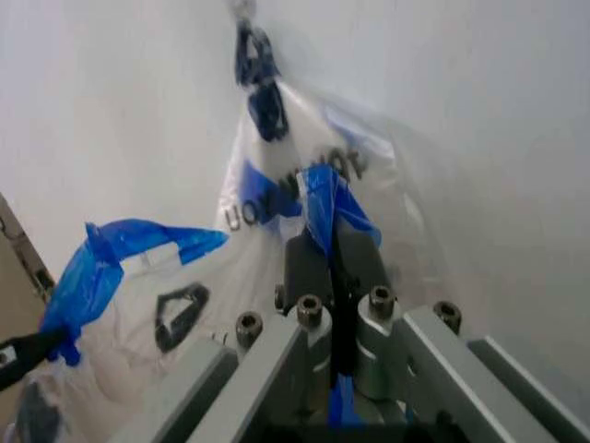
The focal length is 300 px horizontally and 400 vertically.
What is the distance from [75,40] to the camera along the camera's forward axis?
51.0 cm

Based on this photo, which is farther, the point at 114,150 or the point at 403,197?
the point at 114,150

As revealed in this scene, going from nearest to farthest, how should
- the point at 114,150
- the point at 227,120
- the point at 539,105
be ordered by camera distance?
the point at 539,105, the point at 227,120, the point at 114,150

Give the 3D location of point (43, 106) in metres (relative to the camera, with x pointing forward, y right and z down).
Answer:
(0.593, -0.497, -0.176)

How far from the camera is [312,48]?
0.39m

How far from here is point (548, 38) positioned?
0.30 meters

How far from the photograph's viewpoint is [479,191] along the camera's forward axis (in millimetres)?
372

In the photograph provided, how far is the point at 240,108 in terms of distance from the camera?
44.7 centimetres

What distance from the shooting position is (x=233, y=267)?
1.525ft

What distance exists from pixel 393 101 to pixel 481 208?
0.496 ft

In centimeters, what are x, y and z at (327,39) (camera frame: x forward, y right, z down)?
(37.5, 4.4, -17.4)

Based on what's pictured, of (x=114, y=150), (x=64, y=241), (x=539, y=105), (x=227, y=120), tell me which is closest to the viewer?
(x=539, y=105)

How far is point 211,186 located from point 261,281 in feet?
0.50

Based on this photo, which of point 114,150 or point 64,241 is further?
point 64,241

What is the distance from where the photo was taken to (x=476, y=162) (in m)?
0.36

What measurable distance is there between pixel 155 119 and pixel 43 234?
19.41 inches

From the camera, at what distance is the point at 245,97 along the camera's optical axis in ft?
1.43

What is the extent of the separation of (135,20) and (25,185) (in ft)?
1.64

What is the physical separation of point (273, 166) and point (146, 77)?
0.25 m

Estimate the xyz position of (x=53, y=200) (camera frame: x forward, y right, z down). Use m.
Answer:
(0.690, -0.557, -0.041)

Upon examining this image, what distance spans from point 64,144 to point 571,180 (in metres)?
0.83

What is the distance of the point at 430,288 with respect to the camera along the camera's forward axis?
0.39 meters
